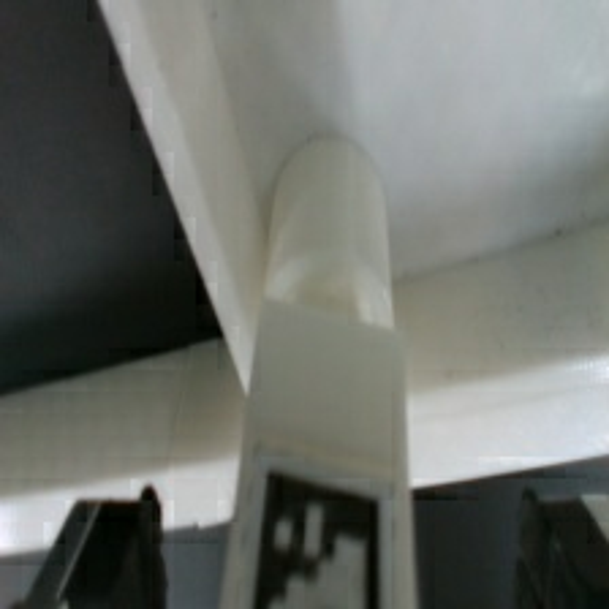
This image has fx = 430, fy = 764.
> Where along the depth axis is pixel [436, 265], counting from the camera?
The distance from the camera to pixel [436, 265] is 13.1 centimeters.
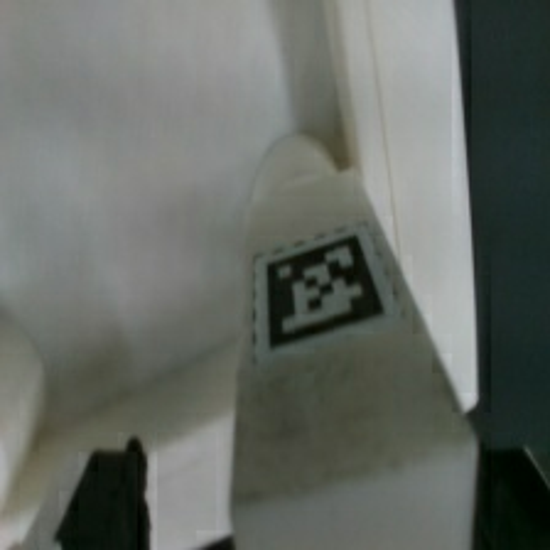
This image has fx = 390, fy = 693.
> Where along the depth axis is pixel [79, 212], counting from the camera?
The distance from the camera to pixel [79, 212] is 13.0 centimeters.
